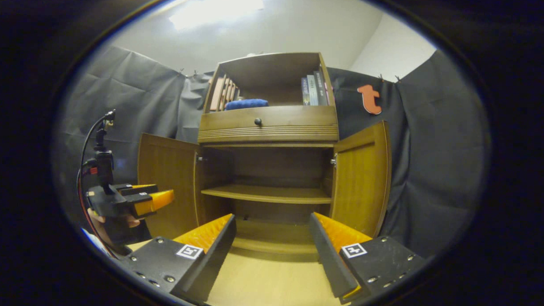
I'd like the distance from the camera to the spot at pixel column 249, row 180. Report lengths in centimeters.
51.5 centimeters

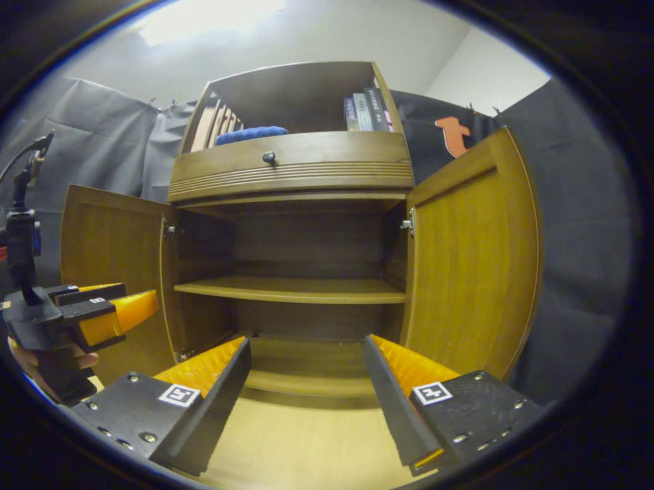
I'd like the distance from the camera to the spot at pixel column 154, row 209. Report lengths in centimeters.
19.8 centimeters

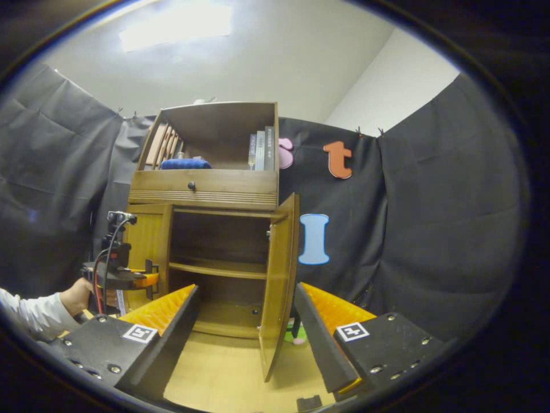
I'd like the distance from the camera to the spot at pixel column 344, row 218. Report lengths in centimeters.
98.9 centimeters

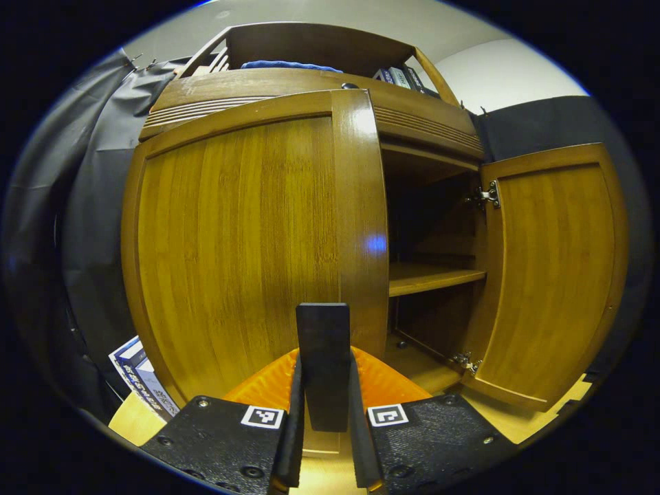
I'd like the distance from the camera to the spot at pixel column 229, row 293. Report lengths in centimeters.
16.1 centimeters

